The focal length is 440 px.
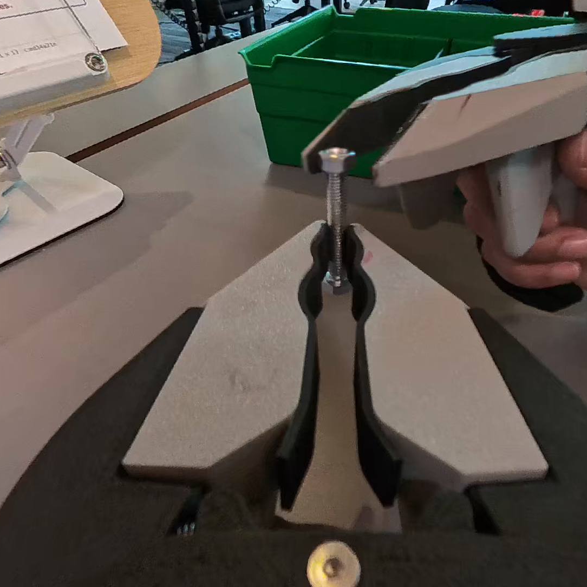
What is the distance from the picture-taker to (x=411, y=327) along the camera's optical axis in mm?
88

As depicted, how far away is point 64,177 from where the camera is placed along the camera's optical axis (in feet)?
1.375

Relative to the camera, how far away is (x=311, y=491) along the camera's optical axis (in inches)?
7.72

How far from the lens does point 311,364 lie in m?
0.083

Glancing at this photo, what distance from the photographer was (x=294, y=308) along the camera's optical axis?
0.316 feet

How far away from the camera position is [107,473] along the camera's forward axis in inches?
2.71

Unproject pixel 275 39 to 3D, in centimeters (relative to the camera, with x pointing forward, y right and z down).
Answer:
(39.1, -1.3, -23.6)

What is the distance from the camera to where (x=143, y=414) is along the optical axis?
0.252ft

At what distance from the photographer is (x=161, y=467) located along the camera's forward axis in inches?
2.70

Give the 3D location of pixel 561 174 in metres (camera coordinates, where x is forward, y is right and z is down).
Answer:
(0.151, 0.102, -0.045)

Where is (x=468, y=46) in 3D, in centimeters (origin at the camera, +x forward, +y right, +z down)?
(43.2, 19.0, -26.6)

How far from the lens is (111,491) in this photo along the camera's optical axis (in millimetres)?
66
